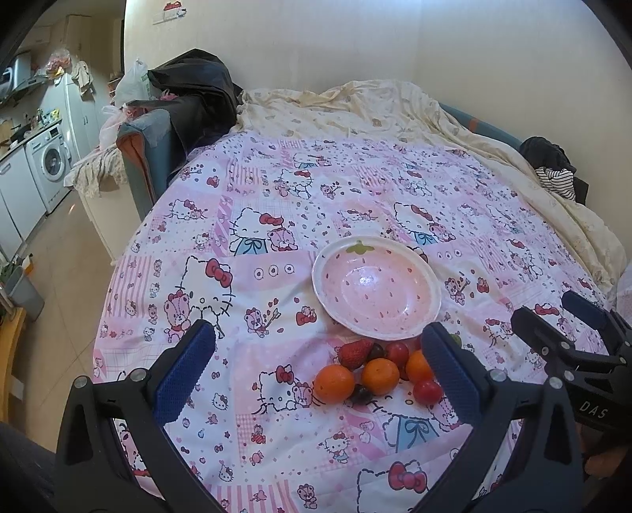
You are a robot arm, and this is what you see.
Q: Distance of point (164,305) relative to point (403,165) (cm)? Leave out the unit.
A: 70.2
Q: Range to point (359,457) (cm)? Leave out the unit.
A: 16.2
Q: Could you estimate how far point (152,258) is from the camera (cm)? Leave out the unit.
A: 30.5
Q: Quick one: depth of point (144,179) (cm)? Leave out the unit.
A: 40.2
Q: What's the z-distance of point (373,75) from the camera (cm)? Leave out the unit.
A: 137.8
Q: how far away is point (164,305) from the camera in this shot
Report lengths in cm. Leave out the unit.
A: 27.1
